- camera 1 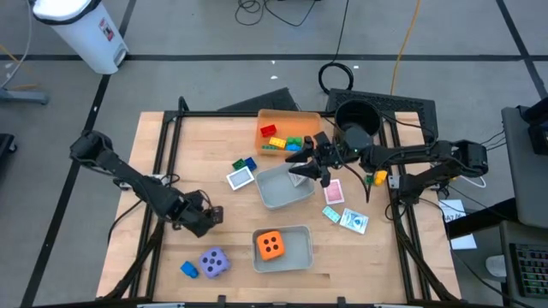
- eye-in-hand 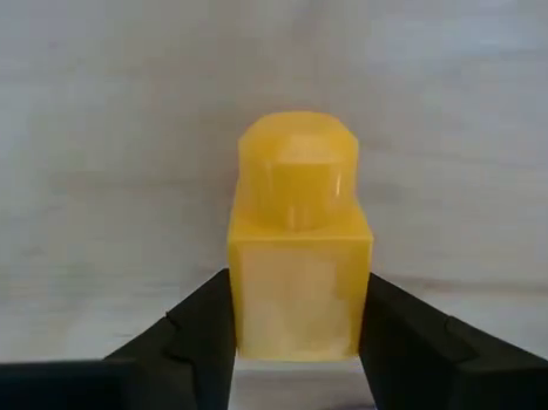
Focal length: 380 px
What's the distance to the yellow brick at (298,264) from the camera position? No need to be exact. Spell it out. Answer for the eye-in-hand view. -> three inches
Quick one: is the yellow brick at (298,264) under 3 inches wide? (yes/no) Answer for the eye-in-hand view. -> yes
